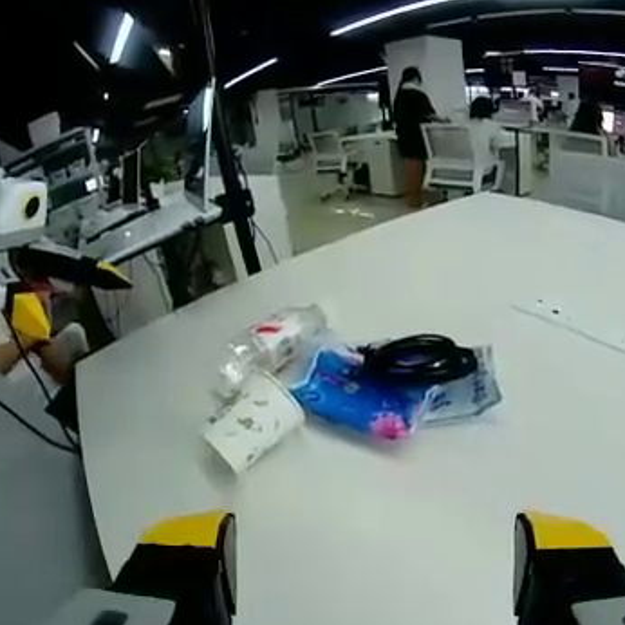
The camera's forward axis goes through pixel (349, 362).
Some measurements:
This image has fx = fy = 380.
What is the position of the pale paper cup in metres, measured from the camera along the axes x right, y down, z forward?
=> (-0.088, 0.059, 0.318)
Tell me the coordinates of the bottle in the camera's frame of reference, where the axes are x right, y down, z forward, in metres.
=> (-0.110, -0.001, 0.419)
